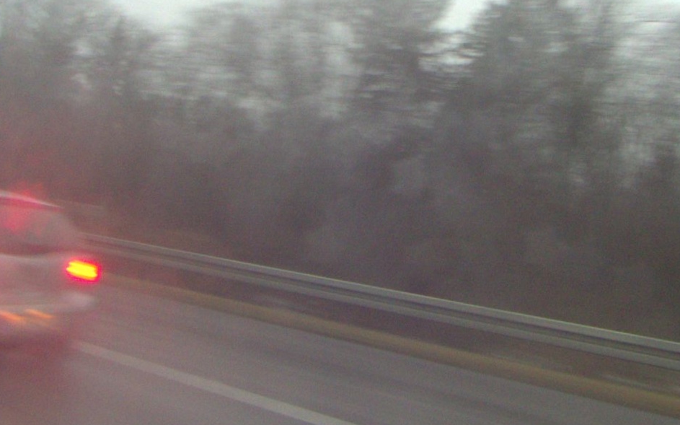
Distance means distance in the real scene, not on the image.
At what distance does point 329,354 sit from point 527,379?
2.48 meters

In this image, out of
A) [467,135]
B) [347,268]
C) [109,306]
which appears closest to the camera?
[109,306]

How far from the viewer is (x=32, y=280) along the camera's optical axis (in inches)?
178

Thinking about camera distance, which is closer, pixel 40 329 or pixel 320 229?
pixel 40 329

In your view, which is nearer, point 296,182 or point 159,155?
point 296,182

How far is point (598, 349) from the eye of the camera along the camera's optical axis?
862cm

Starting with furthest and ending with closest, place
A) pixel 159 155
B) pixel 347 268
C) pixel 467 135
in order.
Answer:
1. pixel 159 155
2. pixel 467 135
3. pixel 347 268

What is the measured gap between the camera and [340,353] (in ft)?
29.5

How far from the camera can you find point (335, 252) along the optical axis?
15.7 metres

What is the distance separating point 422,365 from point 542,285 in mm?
5284

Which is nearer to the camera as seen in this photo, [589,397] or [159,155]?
[589,397]

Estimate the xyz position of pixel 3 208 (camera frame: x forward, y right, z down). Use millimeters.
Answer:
(4620, -2186, -21)

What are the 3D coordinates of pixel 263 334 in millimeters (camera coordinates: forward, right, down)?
(9637, -1034, 1591)

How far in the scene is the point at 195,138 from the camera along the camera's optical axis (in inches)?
1623

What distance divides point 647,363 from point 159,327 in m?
5.93

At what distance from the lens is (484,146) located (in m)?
28.1

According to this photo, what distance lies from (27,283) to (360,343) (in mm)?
6019

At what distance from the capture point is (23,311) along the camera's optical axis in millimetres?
4482

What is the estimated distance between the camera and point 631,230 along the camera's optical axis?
28.5 meters

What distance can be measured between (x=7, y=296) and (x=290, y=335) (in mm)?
5835

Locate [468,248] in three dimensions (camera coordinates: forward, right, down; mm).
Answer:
(14094, 2542, 685)

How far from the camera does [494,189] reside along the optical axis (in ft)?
84.4

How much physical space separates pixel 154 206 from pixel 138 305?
2.33ft
